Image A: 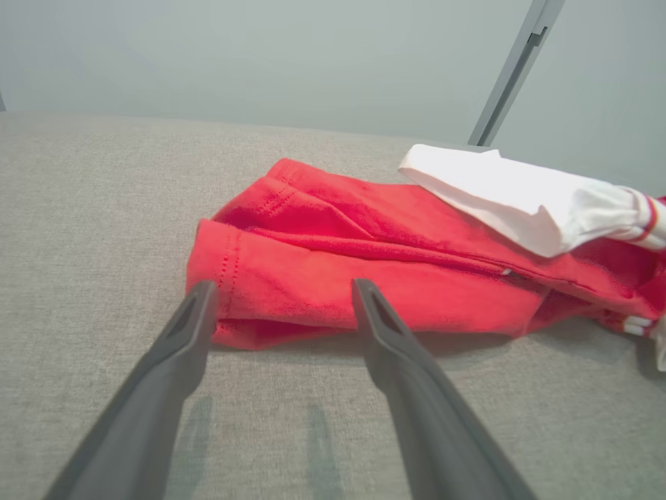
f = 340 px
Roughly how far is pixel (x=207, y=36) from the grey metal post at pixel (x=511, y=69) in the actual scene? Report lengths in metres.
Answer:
0.602 m
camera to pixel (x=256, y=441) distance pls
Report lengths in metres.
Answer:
0.132 m
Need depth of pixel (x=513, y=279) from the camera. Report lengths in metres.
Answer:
0.188 m
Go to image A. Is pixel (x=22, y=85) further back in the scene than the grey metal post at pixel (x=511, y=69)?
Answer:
nope
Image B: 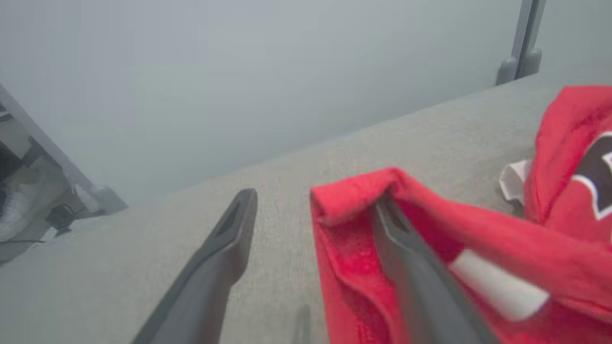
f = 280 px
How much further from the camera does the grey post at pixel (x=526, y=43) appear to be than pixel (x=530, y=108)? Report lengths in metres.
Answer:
0.311 m
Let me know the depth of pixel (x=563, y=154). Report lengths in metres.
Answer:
0.147 m
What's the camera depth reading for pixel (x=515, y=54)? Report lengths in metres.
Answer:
0.600 m
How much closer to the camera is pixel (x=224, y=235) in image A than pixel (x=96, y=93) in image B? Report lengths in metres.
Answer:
0.316 m
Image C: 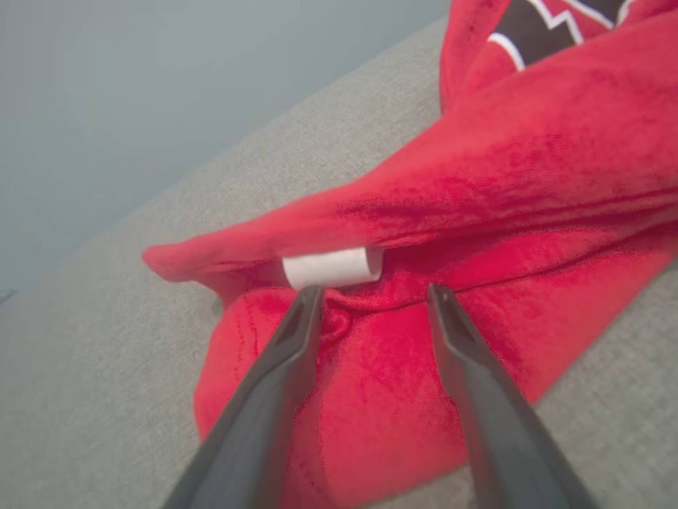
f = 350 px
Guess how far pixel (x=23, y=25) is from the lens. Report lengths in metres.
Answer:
0.379 m
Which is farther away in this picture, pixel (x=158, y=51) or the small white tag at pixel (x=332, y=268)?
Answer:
pixel (x=158, y=51)
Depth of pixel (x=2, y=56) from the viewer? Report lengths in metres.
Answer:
0.388 m
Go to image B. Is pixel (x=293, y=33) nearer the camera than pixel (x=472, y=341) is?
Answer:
nope
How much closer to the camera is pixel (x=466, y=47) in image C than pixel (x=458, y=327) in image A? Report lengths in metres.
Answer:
0.049 m
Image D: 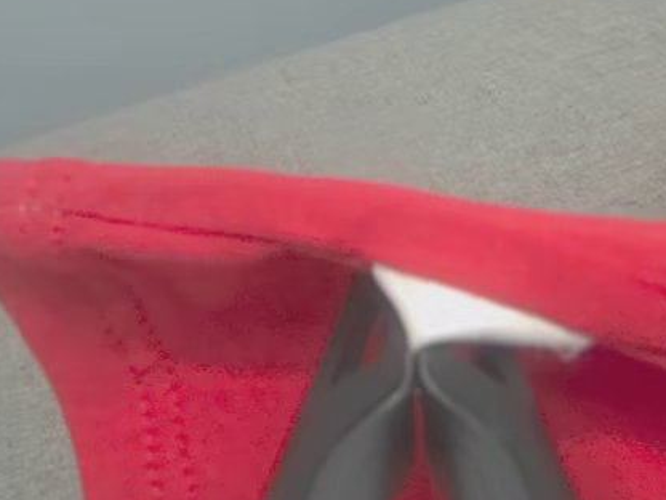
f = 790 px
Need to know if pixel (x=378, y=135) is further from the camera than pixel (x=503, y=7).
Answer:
nope
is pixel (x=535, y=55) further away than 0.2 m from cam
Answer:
yep
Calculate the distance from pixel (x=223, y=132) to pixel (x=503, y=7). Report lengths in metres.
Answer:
0.117 m
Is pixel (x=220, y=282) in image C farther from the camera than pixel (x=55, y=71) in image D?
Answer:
nope
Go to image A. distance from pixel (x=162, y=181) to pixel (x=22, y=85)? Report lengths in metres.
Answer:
0.560 m
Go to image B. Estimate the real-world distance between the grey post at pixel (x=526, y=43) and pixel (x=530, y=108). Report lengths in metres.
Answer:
0.463 m
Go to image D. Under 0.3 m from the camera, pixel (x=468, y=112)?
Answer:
yep
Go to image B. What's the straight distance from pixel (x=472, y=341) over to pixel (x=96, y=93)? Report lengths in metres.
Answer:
0.582 m
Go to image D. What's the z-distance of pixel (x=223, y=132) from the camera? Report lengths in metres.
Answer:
0.274 m
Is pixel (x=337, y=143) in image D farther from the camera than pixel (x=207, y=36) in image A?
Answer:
nope
